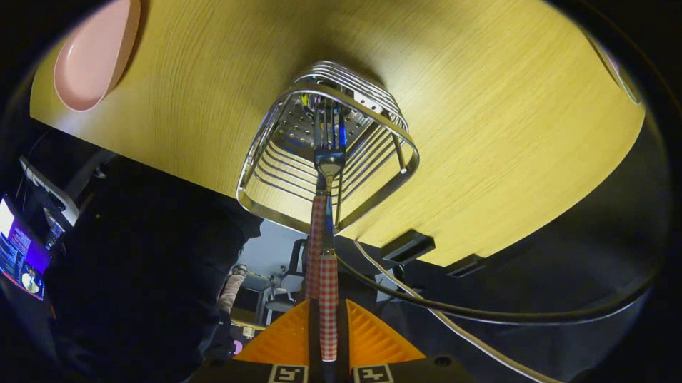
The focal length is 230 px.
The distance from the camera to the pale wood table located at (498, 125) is 17.5 cm.
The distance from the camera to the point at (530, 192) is 23.8 cm.
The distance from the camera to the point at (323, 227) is 14.6 cm.
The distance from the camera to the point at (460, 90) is 15.7 cm.
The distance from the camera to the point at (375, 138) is 19.5 cm.
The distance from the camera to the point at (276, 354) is 6.9 cm.
